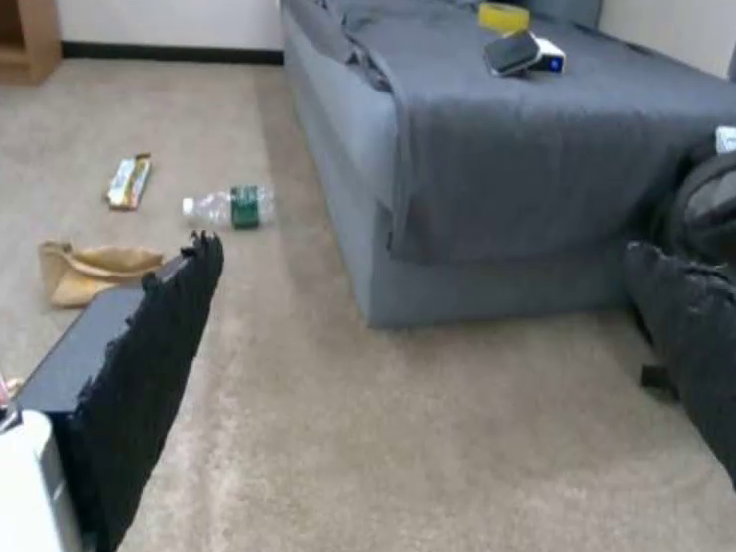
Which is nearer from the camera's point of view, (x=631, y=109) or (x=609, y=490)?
(x=609, y=490)

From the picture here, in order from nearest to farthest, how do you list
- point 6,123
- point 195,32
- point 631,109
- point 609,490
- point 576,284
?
1. point 609,490
2. point 631,109
3. point 576,284
4. point 6,123
5. point 195,32

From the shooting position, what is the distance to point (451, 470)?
2.045ft

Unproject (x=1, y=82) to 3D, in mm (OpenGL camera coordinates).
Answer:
(-1145, 456, -1526)

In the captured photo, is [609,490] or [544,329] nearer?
[609,490]

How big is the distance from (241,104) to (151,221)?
693 mm

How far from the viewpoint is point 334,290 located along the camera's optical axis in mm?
884

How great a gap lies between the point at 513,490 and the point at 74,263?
70.8 cm

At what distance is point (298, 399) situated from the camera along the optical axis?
2.253 feet

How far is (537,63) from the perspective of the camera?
806 mm

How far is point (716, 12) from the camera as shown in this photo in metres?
0.967

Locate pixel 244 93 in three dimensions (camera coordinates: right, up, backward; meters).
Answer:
(-0.427, 0.474, -1.673)

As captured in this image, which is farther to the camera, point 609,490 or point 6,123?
point 6,123

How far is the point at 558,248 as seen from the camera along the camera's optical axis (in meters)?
0.751

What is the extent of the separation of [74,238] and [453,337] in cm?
72.1

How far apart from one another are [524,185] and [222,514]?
508mm

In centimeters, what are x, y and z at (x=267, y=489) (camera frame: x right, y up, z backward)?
(-11.8, -18.9, -58.0)

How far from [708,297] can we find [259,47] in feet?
6.775

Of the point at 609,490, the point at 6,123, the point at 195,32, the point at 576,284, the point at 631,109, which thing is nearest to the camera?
the point at 609,490

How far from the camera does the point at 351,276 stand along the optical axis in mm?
877

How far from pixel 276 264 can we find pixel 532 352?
0.480 m

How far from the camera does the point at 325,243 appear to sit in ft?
3.294

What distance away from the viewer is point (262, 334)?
2.560 ft
